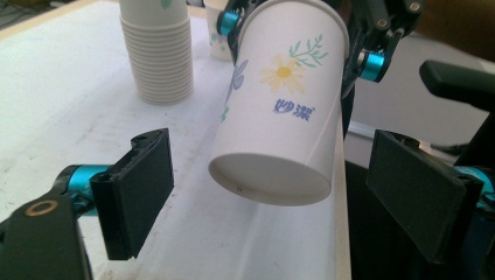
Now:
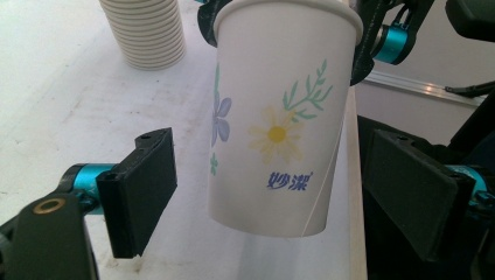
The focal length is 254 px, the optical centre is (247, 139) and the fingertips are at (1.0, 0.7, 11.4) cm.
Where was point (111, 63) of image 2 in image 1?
[125, 96]
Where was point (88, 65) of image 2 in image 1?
[104, 97]
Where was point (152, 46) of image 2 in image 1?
[164, 84]
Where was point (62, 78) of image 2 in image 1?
[79, 106]
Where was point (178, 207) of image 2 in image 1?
[173, 228]
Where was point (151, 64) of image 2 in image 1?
[161, 99]
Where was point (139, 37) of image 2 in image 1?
[154, 76]
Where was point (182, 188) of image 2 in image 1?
[179, 210]
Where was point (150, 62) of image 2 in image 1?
[160, 97]
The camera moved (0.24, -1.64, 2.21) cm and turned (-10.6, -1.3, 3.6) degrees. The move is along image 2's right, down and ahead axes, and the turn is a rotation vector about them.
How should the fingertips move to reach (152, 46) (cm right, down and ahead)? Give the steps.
Match in image 1: (164, 84)
Lens distortion: small
Corrected for the turn = (164, 84) rotated by (10.6, 1.3, -3.6) degrees = (161, 38)
Disparity in x = 161 - 152 = 9 px, too small to triangulate
Depth ≈ 25.6 cm
Right of the camera ≈ -9.7 cm
Down from the camera ≈ -9.5 cm
Offset = (right, down, depth) - fingertips = (-9.7, -9.5, 25.6) - (1.0, 0.7, 11.4) = (-10.7, -10.2, 14.2) cm
Between the fingers? no
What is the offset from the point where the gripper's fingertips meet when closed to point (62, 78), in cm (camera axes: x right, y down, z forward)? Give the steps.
Match in image 1: (79, 106)
Lens distortion: small
Corrected for the turn = (79, 106) rotated by (10.6, 1.3, -3.6) degrees = (78, 68)
Disparity in x = 78 - 62 = 16 px
Pixels from centre = 78 - 247 = -169 px
Depth = (focal length × move right - pixels from centre × move ahead) / disparity = (254 × 0.24 - (-169) × 2.21) / 16 = (60.96 - (-373.49)) / 16 = 434.45 / 16 = 27.2 cm
Right of the camera ≈ -20.1 cm
Down from the camera ≈ -6.6 cm
Offset = (right, down, depth) - fingertips = (-20.1, -6.6, 27.2) - (1.0, 0.7, 11.4) = (-21.1, -7.3, 15.8) cm
Between the fingers? no
